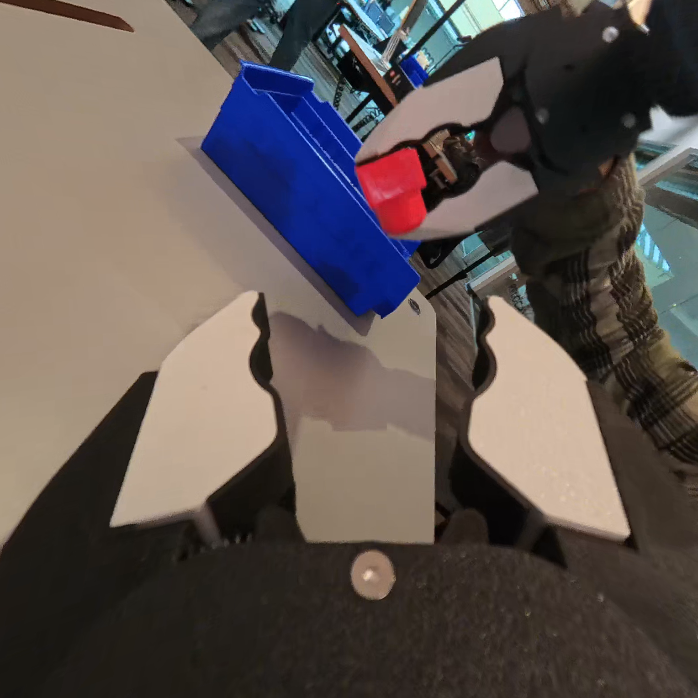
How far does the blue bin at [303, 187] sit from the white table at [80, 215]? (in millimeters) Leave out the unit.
208
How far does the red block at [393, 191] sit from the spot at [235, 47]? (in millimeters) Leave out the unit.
3496
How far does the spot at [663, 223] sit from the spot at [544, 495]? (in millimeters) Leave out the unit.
4596
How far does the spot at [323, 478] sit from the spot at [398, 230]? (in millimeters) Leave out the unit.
204
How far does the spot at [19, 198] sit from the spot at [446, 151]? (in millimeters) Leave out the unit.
1710
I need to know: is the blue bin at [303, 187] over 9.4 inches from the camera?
Yes
